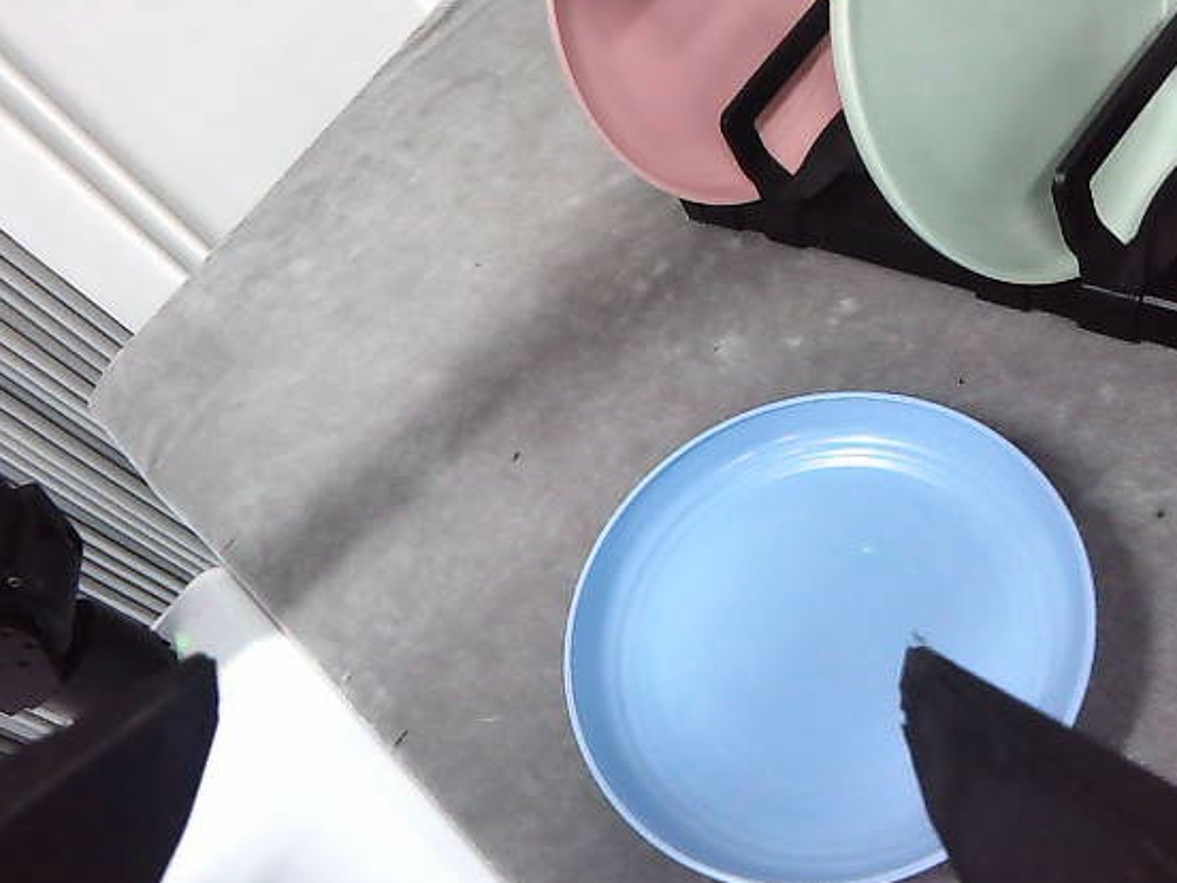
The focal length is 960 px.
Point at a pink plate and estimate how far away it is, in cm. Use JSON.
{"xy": [664, 37], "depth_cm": 49.5}
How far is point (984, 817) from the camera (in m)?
0.102
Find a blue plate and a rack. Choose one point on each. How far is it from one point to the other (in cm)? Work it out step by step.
Blue plate: pixel (834, 530), depth ≈ 39.3 cm
Rack: pixel (1152, 284), depth ≈ 37.1 cm
Difference in the image plane ≈ 15.0 cm
Depth difference = 39.3 - 37.1 = 2.2 cm
Total distance = √(difference in the image plane² + depth difference²) = √(15.0² + 2.2²) = 15.2 cm
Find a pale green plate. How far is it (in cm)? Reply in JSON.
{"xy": [977, 50], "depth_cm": 36.7}
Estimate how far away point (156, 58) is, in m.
1.421
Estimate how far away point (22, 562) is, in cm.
47.3
